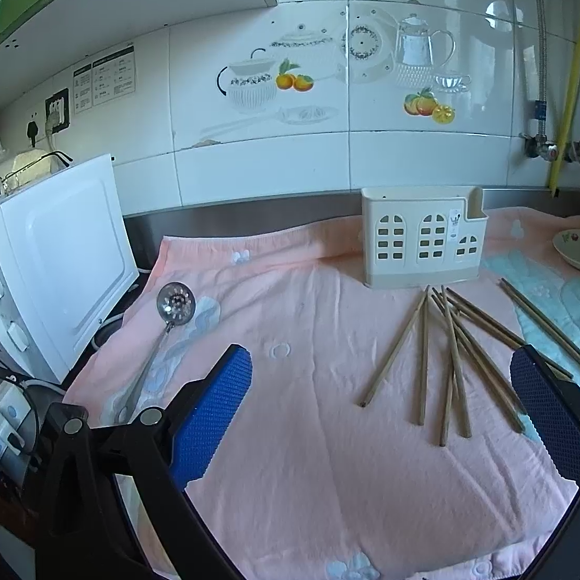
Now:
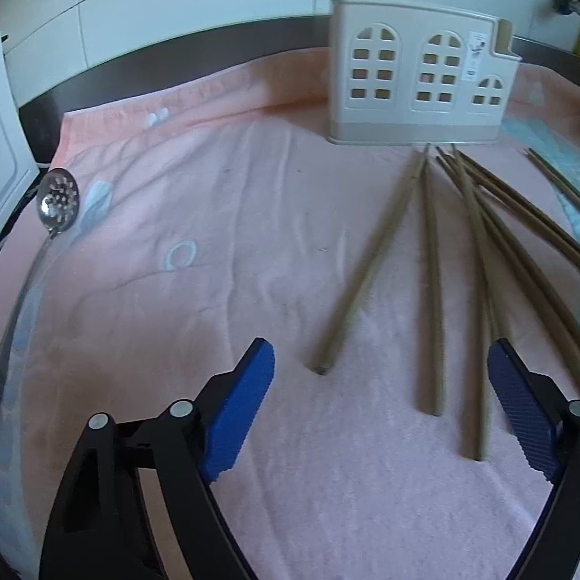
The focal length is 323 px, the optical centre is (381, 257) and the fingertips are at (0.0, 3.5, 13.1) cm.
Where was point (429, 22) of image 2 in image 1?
[422, 208]
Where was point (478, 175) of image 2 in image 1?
[459, 304]
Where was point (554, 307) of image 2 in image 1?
[496, 378]
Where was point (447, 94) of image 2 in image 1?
[438, 251]
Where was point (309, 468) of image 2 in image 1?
[355, 449]
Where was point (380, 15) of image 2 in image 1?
[392, 207]
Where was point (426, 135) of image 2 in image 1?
[428, 279]
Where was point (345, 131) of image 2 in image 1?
[375, 280]
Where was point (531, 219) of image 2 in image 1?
[489, 328]
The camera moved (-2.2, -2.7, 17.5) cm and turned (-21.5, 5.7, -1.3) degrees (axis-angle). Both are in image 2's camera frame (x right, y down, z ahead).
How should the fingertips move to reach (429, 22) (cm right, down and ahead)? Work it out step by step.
Match in image 1: (422, 208)
Lens distortion: too large to triangulate
Depth by eye ≈ 21.7 cm
Right of the camera ≈ 4.0 cm
Down from the camera ≈ -19.9 cm
From the fingertips = (right, down, depth) - fingertips = (4.0, -19.9, 21.7) - (0.0, 3.5, 13.1) = (4.0, -23.4, 8.6) cm
Between the fingers? no
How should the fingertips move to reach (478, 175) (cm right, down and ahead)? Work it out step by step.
Match in image 1: (459, 304)
Lens distortion: too large to triangulate
Depth by eye ≈ 27.4 cm
Right of the camera ≈ 8.8 cm
Down from the camera ≈ -7.3 cm
From the fingertips = (right, down, depth) - fingertips = (8.8, -7.3, 27.4) - (0.0, 3.5, 13.1) = (8.8, -10.8, 14.3) cm
Between the fingers? no
